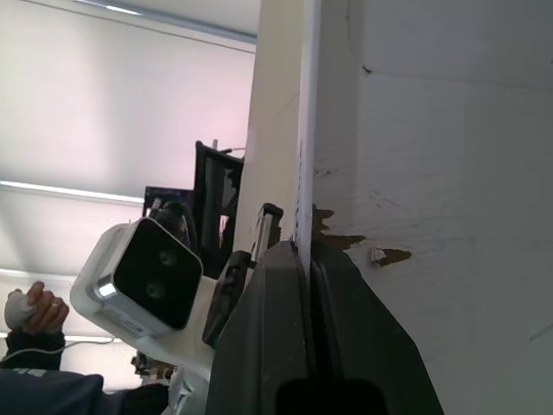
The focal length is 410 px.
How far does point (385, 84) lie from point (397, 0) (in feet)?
0.095

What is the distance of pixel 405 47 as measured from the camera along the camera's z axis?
0.126m

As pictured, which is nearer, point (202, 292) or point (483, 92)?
point (483, 92)

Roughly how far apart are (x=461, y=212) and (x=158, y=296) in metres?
0.122

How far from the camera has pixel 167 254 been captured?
176mm

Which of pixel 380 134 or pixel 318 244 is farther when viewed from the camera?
pixel 380 134

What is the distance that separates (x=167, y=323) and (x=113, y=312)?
2.3 centimetres

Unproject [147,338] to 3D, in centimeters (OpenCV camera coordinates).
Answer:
(-5.5, 5.6, 16.9)

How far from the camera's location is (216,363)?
6.2cm

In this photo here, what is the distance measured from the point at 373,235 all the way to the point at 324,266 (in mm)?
41

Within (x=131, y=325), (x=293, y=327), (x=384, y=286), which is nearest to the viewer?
(x=293, y=327)

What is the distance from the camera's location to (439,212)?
120 mm

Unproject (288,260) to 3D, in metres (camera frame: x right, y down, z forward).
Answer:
(0.002, 0.011, 0.082)

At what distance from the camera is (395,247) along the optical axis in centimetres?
11.5

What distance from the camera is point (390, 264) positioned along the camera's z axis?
11.5cm

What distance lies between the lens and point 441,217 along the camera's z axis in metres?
0.120

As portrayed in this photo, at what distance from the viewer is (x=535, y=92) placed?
13.5cm

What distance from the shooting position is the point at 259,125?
2.375 ft

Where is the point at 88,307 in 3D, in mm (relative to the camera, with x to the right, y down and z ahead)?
(-76, 40, 158)

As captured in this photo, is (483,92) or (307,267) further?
(483,92)

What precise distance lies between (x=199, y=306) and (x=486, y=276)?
0.124 metres

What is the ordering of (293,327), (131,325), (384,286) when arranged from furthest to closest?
1. (131,325)
2. (384,286)
3. (293,327)

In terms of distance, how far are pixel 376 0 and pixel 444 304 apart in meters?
0.093
